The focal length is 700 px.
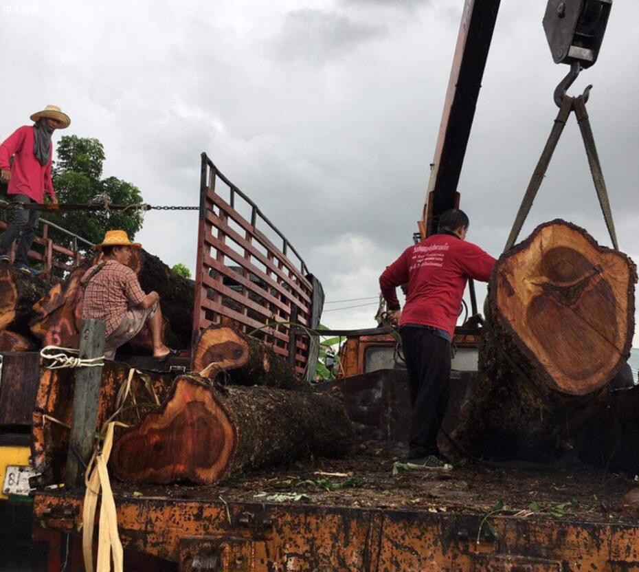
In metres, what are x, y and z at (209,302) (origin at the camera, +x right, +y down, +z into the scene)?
(-0.78, 0.12, 4.95)

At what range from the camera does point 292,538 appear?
2203 mm

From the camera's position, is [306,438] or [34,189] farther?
[34,189]

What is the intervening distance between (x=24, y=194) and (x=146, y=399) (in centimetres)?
447

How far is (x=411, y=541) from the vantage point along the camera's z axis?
2137 millimetres

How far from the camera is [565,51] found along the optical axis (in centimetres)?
402

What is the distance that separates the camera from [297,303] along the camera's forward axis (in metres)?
8.29

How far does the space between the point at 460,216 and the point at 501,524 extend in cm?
242

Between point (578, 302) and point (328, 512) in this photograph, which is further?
point (578, 302)

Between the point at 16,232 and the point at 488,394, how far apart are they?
15.9 feet

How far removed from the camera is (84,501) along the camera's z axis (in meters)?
2.40

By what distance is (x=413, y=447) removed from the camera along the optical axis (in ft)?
12.5

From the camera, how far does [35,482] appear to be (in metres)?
2.61

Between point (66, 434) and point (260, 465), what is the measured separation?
0.97 m

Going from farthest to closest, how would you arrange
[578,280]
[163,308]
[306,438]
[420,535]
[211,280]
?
[163,308]
[211,280]
[306,438]
[578,280]
[420,535]

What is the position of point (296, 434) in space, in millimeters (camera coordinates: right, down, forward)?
(-126, 811, 3830)

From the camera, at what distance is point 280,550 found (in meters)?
2.20

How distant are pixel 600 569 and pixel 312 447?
229 centimetres

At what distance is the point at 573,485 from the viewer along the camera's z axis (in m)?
3.22

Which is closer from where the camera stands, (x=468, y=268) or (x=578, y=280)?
(x=578, y=280)

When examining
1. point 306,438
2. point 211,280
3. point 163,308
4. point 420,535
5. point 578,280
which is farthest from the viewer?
point 163,308

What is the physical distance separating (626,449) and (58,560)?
2703mm

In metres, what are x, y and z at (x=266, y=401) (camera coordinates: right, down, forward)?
(-0.27, 0.58, 3.52)
